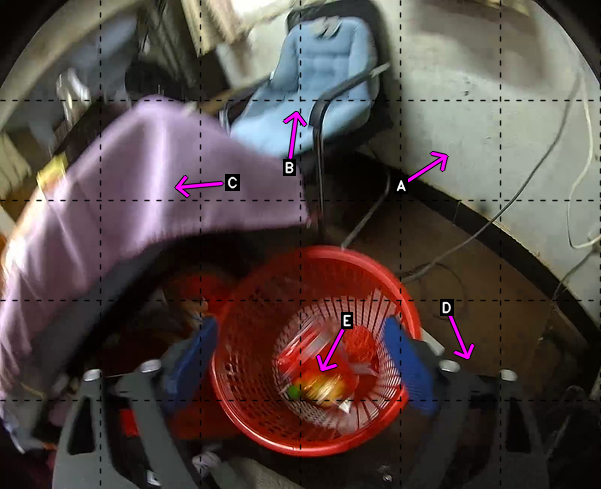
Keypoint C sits 5.5 inches from the camera.
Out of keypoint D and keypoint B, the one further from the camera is keypoint B.
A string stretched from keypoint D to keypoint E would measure 24.6 inches.
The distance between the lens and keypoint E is 11.2 inches.
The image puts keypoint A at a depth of 26.5 inches.
